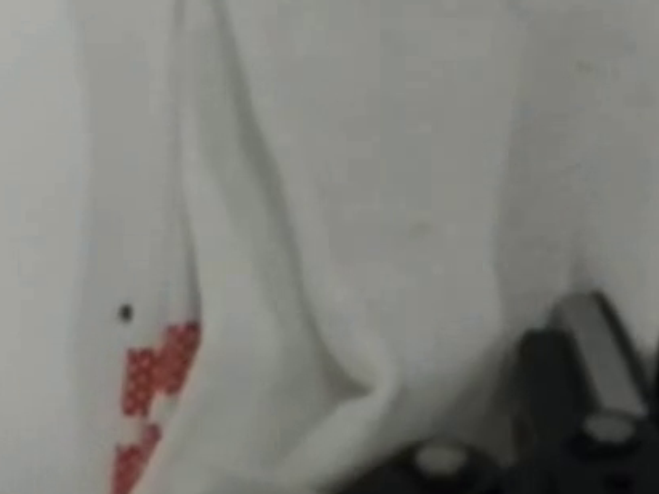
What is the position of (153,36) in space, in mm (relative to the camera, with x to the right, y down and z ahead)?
(-26, -31, 177)

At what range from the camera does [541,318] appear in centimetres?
16.2

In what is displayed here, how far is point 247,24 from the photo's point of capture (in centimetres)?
15.9

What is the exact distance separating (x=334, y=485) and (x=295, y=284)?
0.095 feet

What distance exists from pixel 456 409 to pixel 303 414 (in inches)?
0.89

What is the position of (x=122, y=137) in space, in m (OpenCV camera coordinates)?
(-0.031, -0.016, 0.178)

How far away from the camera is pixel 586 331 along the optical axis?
15.7cm

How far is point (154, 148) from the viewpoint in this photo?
0.179 metres

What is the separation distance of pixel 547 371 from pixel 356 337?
2.7 cm

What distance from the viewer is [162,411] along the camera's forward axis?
0.179m

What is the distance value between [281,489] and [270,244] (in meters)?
0.035

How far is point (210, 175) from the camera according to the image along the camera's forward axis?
168 millimetres

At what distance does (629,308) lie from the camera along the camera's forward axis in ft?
0.520

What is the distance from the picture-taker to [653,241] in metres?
0.157

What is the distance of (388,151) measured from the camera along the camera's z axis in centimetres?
16.0

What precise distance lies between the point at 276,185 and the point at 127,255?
2.9 cm

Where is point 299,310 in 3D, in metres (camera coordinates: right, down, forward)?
(-0.004, 0.009, 0.168)

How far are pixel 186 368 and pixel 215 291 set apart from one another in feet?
0.051
